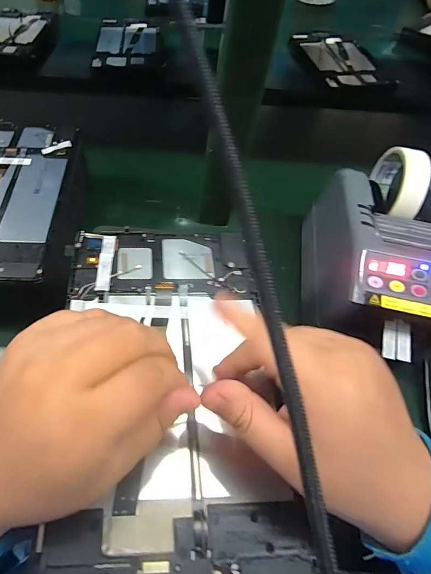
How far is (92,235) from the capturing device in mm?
281

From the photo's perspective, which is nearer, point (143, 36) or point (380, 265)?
point (380, 265)

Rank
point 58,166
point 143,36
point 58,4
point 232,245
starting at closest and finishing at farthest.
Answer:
point 232,245 → point 58,166 → point 143,36 → point 58,4

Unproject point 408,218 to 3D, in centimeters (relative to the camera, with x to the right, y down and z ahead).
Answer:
(17.7, -6.9, 36.1)

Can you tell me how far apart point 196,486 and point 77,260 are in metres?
0.178

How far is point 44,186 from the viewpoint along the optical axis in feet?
1.168

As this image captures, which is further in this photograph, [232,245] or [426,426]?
[426,426]

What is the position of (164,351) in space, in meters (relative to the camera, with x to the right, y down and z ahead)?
(-0.026, 0.028, 0.162)

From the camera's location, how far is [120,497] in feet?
0.663

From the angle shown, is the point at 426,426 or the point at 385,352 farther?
the point at 426,426

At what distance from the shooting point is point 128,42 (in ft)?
2.331

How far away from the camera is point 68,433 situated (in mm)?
125

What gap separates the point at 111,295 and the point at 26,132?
0.962 ft

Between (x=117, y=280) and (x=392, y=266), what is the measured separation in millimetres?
230

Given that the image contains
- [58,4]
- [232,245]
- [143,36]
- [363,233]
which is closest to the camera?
[232,245]

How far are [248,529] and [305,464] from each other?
0.125 m

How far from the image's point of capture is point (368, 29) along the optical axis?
1214mm

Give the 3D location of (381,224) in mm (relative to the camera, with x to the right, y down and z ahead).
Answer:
(147, -62, 348)

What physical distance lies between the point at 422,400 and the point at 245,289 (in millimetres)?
247

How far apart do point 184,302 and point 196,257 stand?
44 millimetres

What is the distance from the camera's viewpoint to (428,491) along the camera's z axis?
18.3 centimetres

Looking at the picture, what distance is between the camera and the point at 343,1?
1186mm

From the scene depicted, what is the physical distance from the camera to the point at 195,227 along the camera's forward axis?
0.476m
